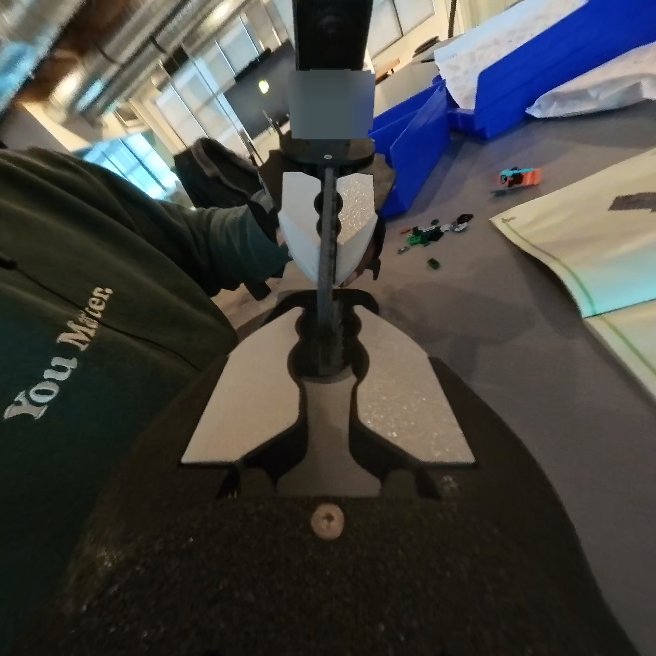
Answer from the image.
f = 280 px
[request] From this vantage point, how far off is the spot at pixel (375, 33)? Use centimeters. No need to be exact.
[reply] 466 cm
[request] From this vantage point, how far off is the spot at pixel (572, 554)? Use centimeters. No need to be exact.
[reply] 5 cm
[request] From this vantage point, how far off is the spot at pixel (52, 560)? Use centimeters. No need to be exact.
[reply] 15 cm
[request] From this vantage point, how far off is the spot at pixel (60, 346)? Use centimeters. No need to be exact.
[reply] 19 cm
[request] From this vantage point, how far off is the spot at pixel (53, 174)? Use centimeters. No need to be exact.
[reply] 27 cm
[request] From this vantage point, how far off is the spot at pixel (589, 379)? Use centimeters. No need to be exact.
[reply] 18 cm
